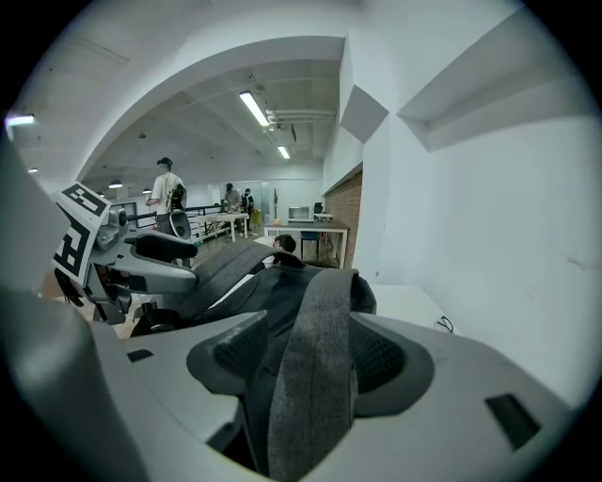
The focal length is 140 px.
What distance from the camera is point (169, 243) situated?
0.171 metres

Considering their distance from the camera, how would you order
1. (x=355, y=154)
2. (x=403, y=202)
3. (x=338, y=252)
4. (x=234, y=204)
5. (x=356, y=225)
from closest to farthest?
1. (x=403, y=202)
2. (x=355, y=154)
3. (x=356, y=225)
4. (x=338, y=252)
5. (x=234, y=204)

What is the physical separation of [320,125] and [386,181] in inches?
145.13

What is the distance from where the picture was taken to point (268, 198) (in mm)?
5408

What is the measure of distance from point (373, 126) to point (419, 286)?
0.845 meters

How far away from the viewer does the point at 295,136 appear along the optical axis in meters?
3.843

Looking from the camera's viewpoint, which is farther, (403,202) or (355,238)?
(355,238)

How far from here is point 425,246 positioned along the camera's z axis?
0.512 meters

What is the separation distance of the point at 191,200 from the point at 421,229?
6873 mm

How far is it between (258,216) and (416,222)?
5497 mm

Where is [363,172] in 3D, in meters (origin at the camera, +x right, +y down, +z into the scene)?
(0.429, -0.474, 0.864)

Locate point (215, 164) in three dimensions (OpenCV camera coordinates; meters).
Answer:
(-3.309, -3.055, 4.665)

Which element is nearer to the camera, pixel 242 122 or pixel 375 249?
pixel 375 249

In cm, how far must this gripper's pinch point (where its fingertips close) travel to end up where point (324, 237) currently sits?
478.7

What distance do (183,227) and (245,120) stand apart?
3198 mm

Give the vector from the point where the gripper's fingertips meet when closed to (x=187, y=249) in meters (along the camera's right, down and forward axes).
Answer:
(-0.175, -0.041, 0.087)

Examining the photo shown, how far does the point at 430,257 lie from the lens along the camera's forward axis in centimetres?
47.7

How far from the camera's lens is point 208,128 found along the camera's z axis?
3001mm

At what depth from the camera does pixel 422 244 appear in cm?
53.2

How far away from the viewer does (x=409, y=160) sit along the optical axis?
1.543 feet

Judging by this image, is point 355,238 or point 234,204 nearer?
point 355,238

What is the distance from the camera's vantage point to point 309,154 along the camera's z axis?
16.509 ft

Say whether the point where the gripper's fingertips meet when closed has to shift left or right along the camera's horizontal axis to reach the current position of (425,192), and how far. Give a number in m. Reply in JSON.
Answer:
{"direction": "right", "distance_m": 0.561}

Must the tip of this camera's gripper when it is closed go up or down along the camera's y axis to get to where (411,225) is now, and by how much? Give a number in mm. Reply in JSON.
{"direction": "up", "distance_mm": 129}

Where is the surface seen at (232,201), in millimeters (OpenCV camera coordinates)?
(-2298, -1373, 4458)

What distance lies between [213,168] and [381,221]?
6.223m

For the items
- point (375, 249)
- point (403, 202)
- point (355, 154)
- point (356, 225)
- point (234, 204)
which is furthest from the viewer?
point (234, 204)
